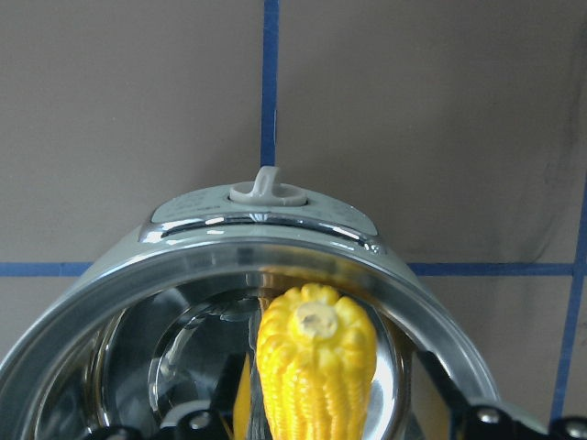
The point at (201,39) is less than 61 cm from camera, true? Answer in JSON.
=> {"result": true}
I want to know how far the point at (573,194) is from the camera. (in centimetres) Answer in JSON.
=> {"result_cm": 31.7}
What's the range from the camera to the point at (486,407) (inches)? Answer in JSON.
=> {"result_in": 4.4}
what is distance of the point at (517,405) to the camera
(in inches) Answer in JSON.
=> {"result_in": 13.6}
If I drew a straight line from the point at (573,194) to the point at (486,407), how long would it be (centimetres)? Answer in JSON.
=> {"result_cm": 26.8}
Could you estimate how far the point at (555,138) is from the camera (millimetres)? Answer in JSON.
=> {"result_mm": 308}
